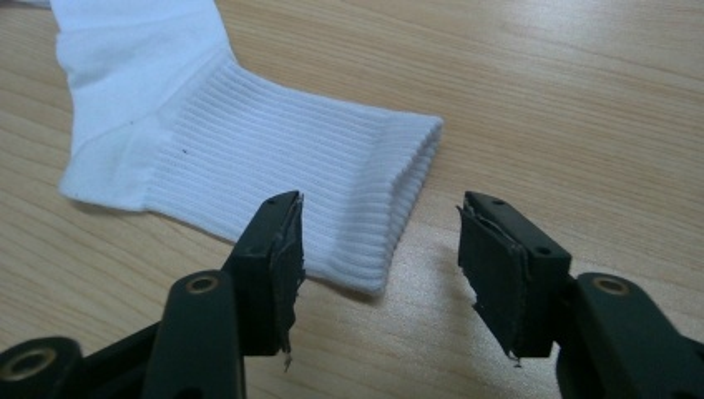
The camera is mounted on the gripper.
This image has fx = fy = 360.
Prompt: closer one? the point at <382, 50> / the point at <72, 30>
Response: the point at <382, 50>

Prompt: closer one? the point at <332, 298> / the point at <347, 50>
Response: the point at <332, 298>

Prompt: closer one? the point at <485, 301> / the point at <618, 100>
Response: the point at <485, 301>

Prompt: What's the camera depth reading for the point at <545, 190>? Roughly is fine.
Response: 132 millimetres

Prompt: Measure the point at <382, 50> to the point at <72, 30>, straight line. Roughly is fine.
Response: 173 millimetres

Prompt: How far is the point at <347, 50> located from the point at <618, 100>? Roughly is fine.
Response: 116 millimetres

